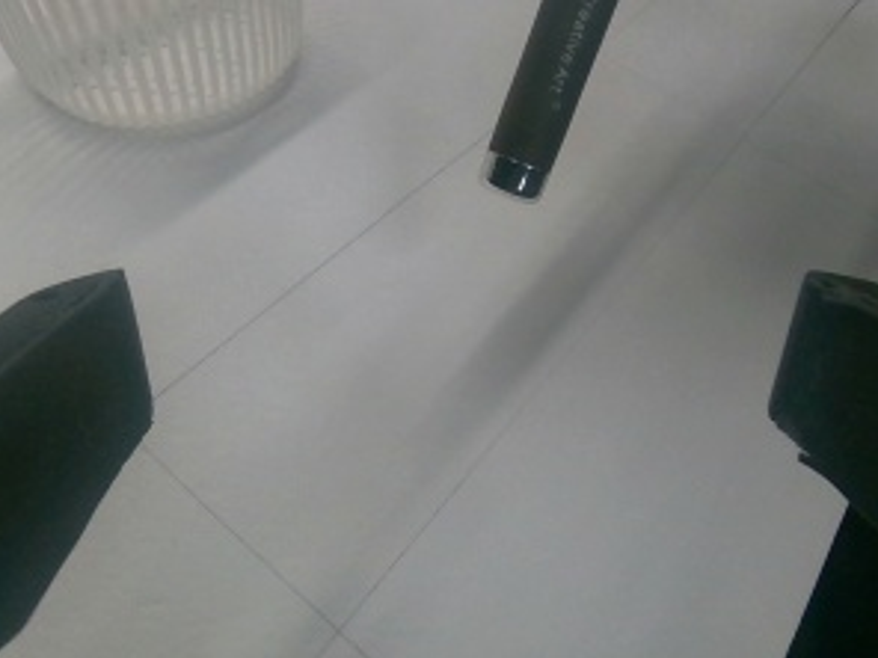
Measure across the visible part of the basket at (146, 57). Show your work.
Physical span ≈ 10.9 cm
Opposite edges: (16, 66), (292, 66)
Span in pixels = 292 − 16 = 276 px
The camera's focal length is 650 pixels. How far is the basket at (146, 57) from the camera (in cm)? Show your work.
Depth = focal length × physical span ÷ span in pixels = 650 × 10.9 ÷ 276 = 25.7 cm
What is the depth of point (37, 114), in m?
0.266
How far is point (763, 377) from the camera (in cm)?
24.9
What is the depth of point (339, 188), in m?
0.269
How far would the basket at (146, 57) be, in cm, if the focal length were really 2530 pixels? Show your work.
Depth = focal length × physical span ÷ span in pixels = 2530 × 10.9 ÷ 276 = 99.9 cm
